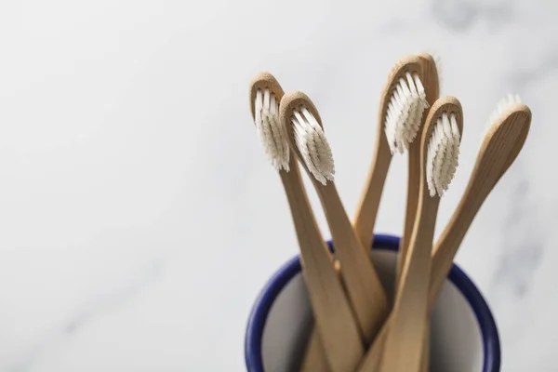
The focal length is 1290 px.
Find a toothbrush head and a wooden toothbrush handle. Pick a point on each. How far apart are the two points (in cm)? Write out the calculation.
Toothbrush head: at (442, 143), depth: about 42.4 cm
Wooden toothbrush handle: at (372, 191), depth: about 48.4 cm
Difference across the image: about 2.4 cm
Depth difference = 48.4 - 42.4 = 6.0 cm
Distance = sqrt(difference across the image^2 + depth difference^2) = sqrt(2.4^2 + 6.0^2) = 6.5 cm
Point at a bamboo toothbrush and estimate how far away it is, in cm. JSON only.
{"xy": [336, 212], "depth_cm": 46.6}
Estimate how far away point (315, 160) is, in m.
0.432
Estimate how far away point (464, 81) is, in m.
0.627
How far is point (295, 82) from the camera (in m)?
0.631
